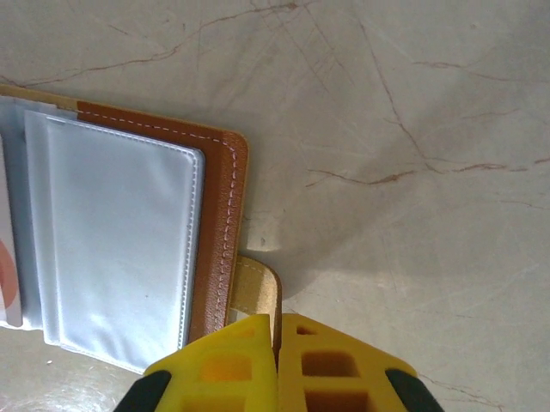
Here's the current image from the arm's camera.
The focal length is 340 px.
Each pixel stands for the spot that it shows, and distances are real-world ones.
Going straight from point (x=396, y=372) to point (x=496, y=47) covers 7.9 cm.
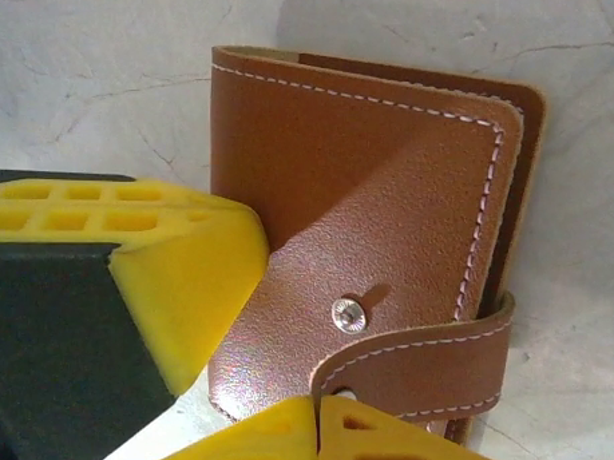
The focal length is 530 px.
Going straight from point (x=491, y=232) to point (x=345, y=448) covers 4.7 cm.
